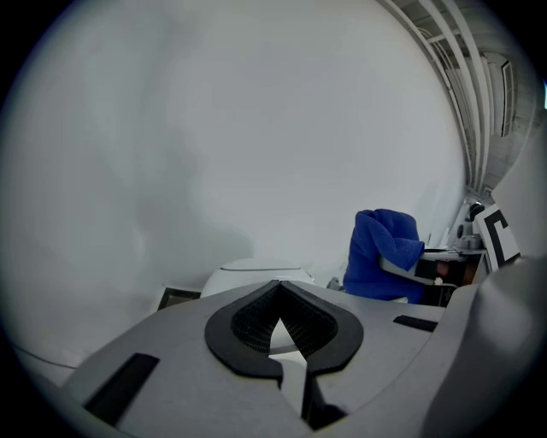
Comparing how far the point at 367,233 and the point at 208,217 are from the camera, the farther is the point at 208,217.
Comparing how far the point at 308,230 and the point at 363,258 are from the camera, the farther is the point at 308,230.
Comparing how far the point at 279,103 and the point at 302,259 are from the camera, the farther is the point at 302,259.
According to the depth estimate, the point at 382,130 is 51 centimetres from the camera.
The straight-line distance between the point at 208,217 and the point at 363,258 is 56 centimetres.
